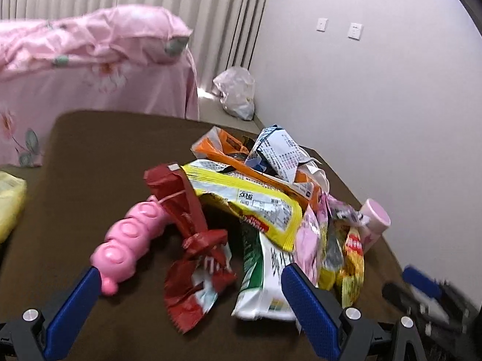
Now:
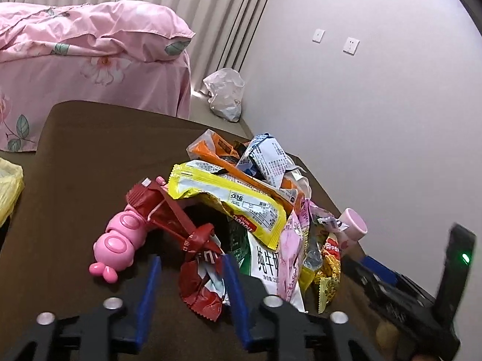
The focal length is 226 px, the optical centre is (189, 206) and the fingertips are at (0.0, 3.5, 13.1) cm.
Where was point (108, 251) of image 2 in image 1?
[106, 261]
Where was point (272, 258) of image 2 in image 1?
[288, 260]
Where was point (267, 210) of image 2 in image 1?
[280, 207]
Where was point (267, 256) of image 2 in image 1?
[283, 259]
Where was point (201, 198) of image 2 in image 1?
[206, 199]
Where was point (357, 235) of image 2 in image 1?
[380, 228]
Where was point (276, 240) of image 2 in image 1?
[291, 240]
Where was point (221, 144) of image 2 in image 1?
[230, 141]
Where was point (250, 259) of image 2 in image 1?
[263, 263]
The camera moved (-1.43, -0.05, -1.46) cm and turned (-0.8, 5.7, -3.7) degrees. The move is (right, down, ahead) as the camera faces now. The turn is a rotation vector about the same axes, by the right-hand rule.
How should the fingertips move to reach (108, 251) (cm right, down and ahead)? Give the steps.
In image 1: (106, 261)
Lens distortion: small
With the camera's turn undone = (106, 261) rotated by (0.8, -5.7, 3.7) degrees = (76, 254)
Disparity in x = 76 − 108 = -32 px
Pixels from centre = 76 − 189 = -113 px
Depth = (focal length × move right − pixels from centre × move ahead) / disparity = (226 × (-1.43) − (-113) × (-1.46)) / (-32) = (-323.18 − 164.98) / (-32) = -488.16 / (-32) = 15.3 cm
Right of the camera ≈ -5.8 cm
Down from the camera ≈ 3.2 cm
From the fingertips = (right, down, depth) − fingertips = (-5.8, 3.2, 15.3) − (0.0, 3.5, 13.1) = (-5.8, -0.3, 2.2) cm
Between the fingers? no
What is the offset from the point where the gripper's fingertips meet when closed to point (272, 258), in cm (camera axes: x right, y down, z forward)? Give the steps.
In image 1: (288, 260)
Lens distortion: too large to triangulate
Estimated depth ≈ 19.4 cm
Right of the camera ≈ 7.6 cm
Down from the camera ≈ 4.7 cm
From the fingertips = (right, down, depth) − fingertips = (7.6, 4.7, 19.4) − (0.0, 3.5, 13.1) = (7.6, 1.2, 6.3) cm
Between the fingers? no
